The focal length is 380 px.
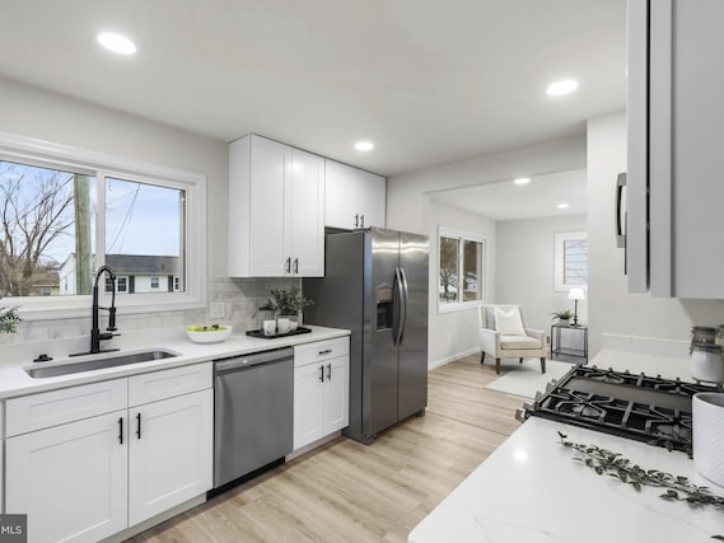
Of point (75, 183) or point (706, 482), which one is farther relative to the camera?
point (75, 183)

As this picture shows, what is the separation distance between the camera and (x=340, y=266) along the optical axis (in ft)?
11.0

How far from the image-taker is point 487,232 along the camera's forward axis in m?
7.34

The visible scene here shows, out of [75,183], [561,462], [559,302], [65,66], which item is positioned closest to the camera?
[561,462]

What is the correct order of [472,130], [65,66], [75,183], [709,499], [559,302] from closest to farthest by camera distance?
[709,499]
[65,66]
[75,183]
[472,130]
[559,302]

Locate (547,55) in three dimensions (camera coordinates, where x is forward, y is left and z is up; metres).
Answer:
(1.96, -0.93, 1.08)

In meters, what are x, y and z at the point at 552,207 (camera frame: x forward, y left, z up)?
(6.25, -3.05, 1.02)

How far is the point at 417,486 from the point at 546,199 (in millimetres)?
4511

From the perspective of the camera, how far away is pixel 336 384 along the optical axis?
3.13 meters

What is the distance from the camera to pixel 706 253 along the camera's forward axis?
1.80 ft

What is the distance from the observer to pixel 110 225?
2.56m

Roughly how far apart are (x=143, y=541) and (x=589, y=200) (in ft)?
11.2

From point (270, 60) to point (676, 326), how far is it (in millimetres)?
2878

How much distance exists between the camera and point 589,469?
0.98 metres

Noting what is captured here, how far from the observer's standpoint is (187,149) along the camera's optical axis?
9.39 ft

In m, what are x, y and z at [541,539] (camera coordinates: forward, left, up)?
(0.73, -0.33, -0.50)

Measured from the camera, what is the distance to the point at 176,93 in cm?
226

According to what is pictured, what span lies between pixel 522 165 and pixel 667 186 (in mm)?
3076

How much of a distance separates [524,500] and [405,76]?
81.2 inches

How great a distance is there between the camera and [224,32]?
5.66ft

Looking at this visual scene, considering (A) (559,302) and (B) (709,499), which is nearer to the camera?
(B) (709,499)

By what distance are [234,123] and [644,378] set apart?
9.38 ft

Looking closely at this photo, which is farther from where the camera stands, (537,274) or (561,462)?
(537,274)
